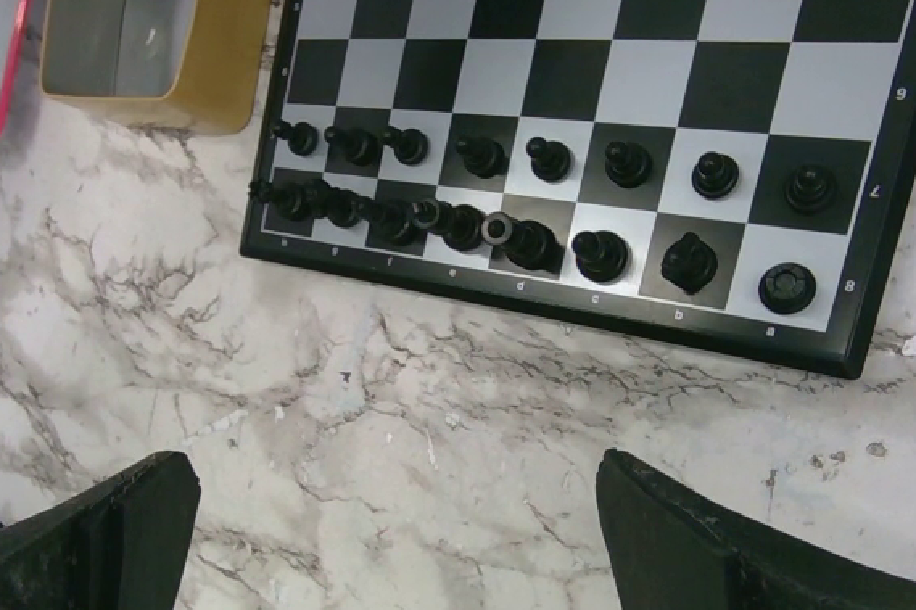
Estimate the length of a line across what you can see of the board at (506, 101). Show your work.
Real span: about 28.0 cm
Edges: (277, 56), (911, 183)
Span in pixels = sqrt((911 - 277)^2 + (183 - 56)^2) = 647 px
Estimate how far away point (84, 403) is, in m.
0.449
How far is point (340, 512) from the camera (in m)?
0.352
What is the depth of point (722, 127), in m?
0.251
